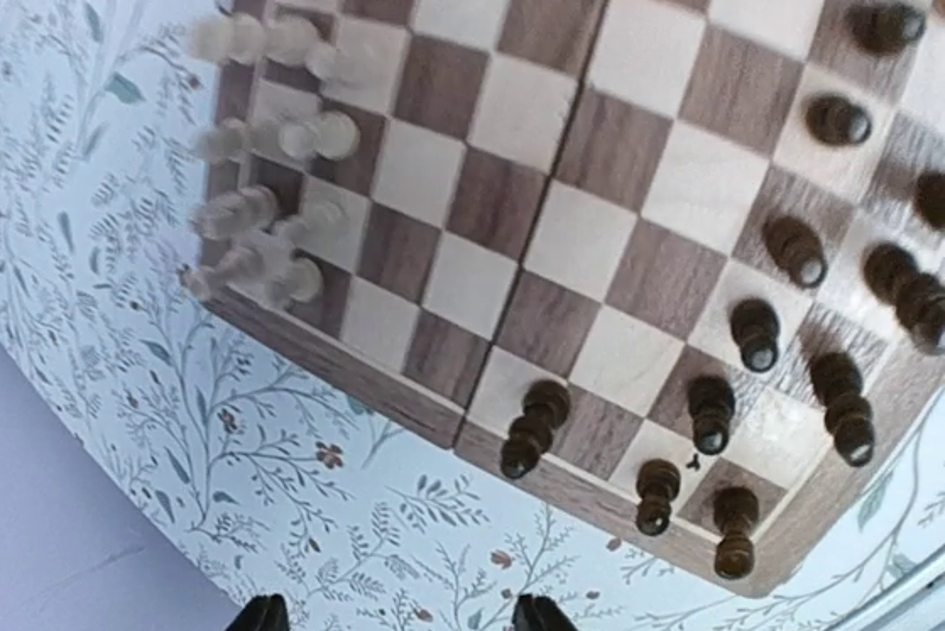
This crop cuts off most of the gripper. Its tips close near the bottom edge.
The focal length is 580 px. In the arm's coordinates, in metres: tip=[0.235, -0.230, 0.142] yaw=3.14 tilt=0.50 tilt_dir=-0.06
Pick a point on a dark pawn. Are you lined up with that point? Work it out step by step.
Dark pawn: pixel (548, 401)
Where the gripper would land: (568, 361)
Gap right in the image ≈ -0.003 m
Gap up in the image ≈ -0.012 m
Image right, in the arm's axes = (cos(yaw), sin(yaw)) = (cos(3.14), sin(3.14)) = (-1.000, 0.002)
Image up, in the arm's axes = (-sin(yaw), cos(yaw)) = (-0.002, -1.000)
Move = gap right × image right + gap up × image up = -0.003 × (-1.000, 0.002) + (-0.012) × (-0.002, -1.000) = (0.003, 0.012) m
New position = tip + move = (0.235, -0.230) + (0.003, 0.012) = (0.238, -0.218) m
Length of the move = √(0.003² + 0.012²) = 0.012 m
Lined up (within 0.02 m)? 0.012 < 0.02, so yes
